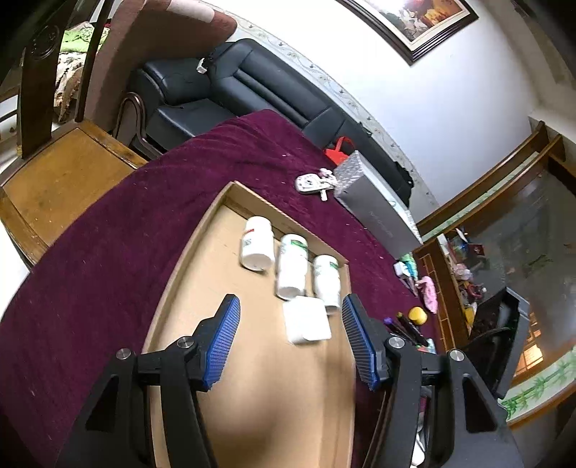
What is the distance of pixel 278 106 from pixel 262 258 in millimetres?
1314

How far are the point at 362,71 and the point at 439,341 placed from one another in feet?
5.493

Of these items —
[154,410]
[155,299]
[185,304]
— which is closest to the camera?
[154,410]

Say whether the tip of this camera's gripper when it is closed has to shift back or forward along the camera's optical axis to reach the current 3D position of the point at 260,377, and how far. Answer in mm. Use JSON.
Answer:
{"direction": "forward", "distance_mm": 44}

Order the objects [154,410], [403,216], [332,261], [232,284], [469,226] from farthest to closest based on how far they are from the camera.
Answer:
[469,226], [403,216], [332,261], [232,284], [154,410]

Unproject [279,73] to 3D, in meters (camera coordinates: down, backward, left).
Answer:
(-1.069, -1.088, 0.061)

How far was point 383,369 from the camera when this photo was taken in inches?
2.62

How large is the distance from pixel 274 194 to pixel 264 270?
149mm

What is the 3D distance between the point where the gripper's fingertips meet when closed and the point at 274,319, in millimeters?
102

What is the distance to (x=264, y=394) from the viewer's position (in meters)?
0.167

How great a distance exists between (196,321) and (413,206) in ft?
6.795

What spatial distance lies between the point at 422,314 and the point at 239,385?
0.502 metres

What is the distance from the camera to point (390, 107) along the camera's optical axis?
1303mm

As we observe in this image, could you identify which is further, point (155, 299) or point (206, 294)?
point (206, 294)

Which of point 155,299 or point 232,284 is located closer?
point 155,299

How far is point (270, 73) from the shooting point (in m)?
1.077

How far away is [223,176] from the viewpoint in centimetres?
27.4

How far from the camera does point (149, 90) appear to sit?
2.328 feet

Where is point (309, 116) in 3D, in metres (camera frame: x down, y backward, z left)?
(-0.815, -1.242, -0.129)

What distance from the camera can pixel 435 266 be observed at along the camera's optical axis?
1.290 m

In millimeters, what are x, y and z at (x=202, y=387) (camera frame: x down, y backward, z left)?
(50, -61, 30)

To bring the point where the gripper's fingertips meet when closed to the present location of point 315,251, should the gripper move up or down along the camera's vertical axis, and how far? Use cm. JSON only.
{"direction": "up", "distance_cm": 2.5}

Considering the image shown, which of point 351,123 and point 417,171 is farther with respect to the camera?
point 417,171

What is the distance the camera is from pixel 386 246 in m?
0.578

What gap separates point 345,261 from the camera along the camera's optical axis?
315 millimetres

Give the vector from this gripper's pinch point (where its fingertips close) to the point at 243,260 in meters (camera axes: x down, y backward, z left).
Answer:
(-0.018, -0.090, 0.046)

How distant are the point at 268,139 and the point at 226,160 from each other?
0.166 m
